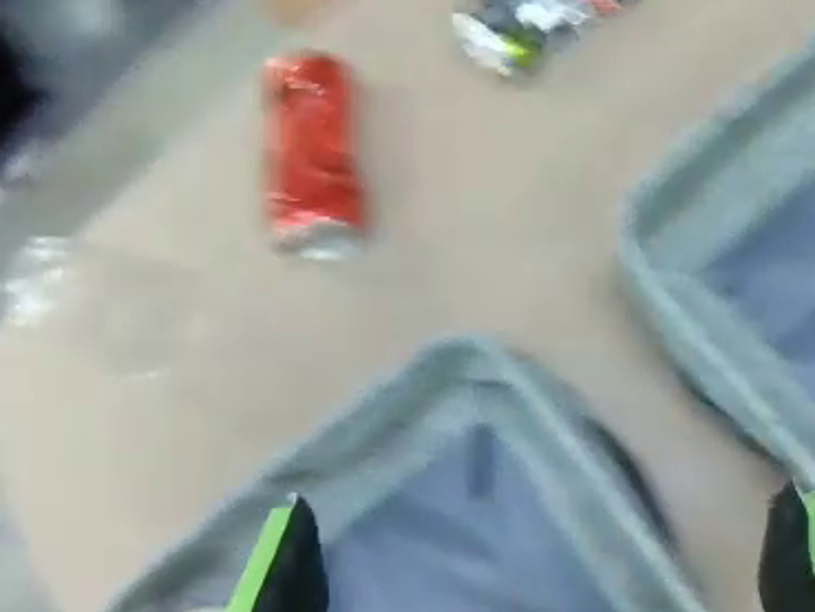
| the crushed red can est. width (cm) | 5.5 |
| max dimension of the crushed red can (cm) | 12.8 |
